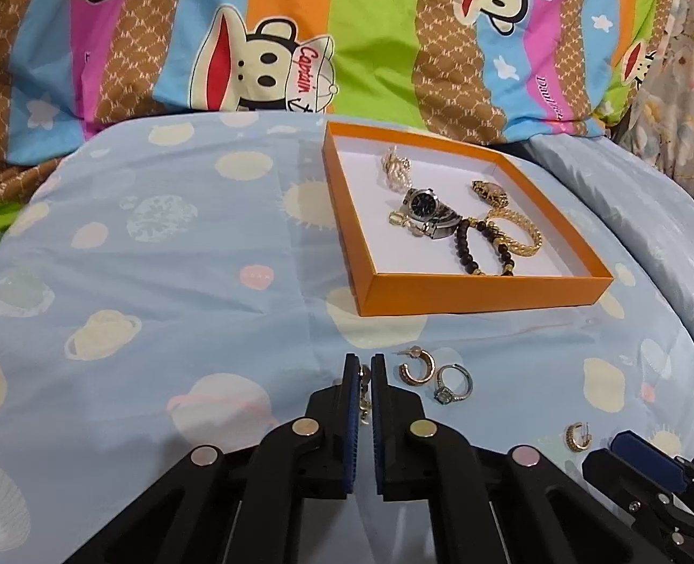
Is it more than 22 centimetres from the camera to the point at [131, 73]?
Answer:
Yes.
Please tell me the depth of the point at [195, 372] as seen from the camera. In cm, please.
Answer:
13.3 centimetres or so.
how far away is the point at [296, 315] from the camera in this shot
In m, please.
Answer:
Looks like 0.166 metres.
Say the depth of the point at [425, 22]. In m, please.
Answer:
Roughly 0.421 metres.
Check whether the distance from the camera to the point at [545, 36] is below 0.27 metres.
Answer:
No.
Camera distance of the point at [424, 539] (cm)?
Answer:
9.9 centimetres from the camera.
